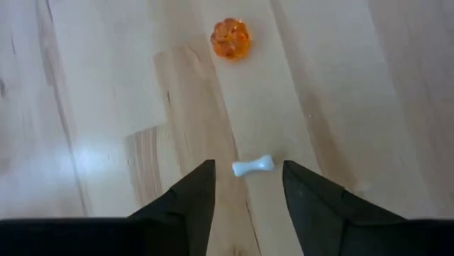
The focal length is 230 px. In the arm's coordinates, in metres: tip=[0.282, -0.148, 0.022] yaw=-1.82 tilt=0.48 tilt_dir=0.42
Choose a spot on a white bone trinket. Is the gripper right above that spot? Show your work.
White bone trinket: at (253, 165)
Spot straight below the gripper: (261, 163)
Gap right in the picture ≈ -0.005 m
Gap up in the picture ≈ -0.001 m
Picture right, in the arm's axes = (cos(yaw), sin(yaw)) = (cos(-1.82), sin(-1.82)) = (-0.247, -0.969)
Picture up, in the arm's axes = (-sin(yaw), cos(yaw)) = (0.969, -0.247)
Move = gap right · picture right + gap up · picture up = -0.005 · (-0.247, -0.969) + (-0.001) · (0.969, -0.247) = (0.000, 0.005) m
Target = tip + move = (0.282, -0.148) + (0.000, 0.005) = (0.282, -0.143) m
Length of the move = √(0.000² + 0.005²) = 0.005 m
Lined up (within 0.02 m)? 0.005 < 0.02, so yes
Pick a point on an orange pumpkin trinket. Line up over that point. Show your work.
Orange pumpkin trinket: at (230, 38)
Spot straight below the gripper: (261, 163)
Gap right in the picture ≈ -0.016 m
Gap up in the picture ≈ 0.073 m
Picture right, in the arm's axes = (cos(yaw), sin(yaw)) = (cos(-1.82), sin(-1.82)) = (-0.247, -0.969)
Picture up, in the arm's axes = (-sin(yaw), cos(yaw)) = (0.969, -0.247)
Move = gap right · picture right + gap up · picture up = -0.016 · (-0.247, -0.969) + 0.073 · (0.969, -0.247) = (0.075, -0.003) m
Target = tip + move = (0.282, -0.148) + (0.075, -0.003) = (0.357, -0.151) m
Length of the move = √(0.075² + (-0.003)²) = 0.075 m
Lined up already (within 0.02 m)? 0.075 ≥ 0.02, so no
